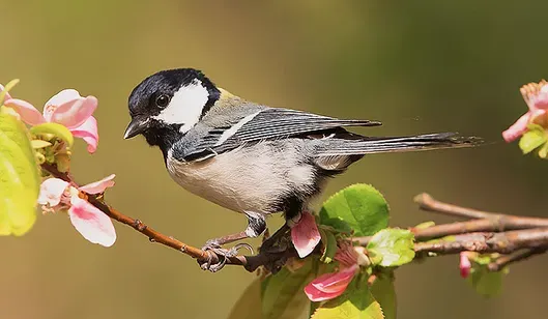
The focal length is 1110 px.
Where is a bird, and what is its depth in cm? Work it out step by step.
Location: (252, 149)
Endpoints: (127, 131), (479, 143)
Span in pixels = √((479 - 127)² + (143 - 131)²) = 352 px
True span ≈ 13.2 cm
Distance from the camera = focal length · true span / span in pixels = 1110 · 13.2 / 352 = 41.6 cm
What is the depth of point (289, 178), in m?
0.408
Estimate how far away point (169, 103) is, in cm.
43.5
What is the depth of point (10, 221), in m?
0.298
